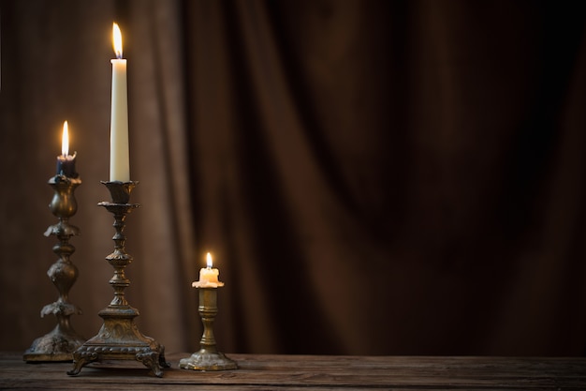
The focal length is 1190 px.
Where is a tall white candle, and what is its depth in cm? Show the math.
Location: (119, 115)
Edges: (115, 23), (121, 181)
Apparent span = √((121 − 115)² + (181 − 23)²) = 158 px
Real span ≈ 18.9 cm
Distance = focal length × real span / apparent span = 1190 × 18.9 / 158 = 142.3 cm
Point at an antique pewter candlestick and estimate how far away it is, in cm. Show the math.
Location: (120, 310)
Edges: (116, 181), (120, 359)
Apparent span = √((120 − 116)² + (359 − 181)²) = 178 px
Real span ≈ 21.4 cm
Distance = focal length × real span / apparent span = 1190 × 21.4 / 178 = 143.1 cm
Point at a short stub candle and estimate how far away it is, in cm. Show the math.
Location: (65, 157)
Edges: (64, 122), (66, 176)
Apparent span = √((66 − 64)² + (176 − 122)²) = 54 px
Real span ≈ 6.9 cm
Distance = focal length × real span / apparent span = 1190 × 6.9 / 54 = 152.1 cm
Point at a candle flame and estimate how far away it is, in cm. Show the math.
Location: (117, 40)
Edges: (115, 22), (119, 58)
Apparent span = √((119 − 115)² + (58 − 22)²) = 36 px
Real span ≈ 4.4 cm
Distance = focal length × real span / apparent span = 1190 × 4.4 / 36 = 145.4 cm
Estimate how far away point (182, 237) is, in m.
1.820
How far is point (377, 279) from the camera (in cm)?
183.1
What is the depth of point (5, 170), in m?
1.843
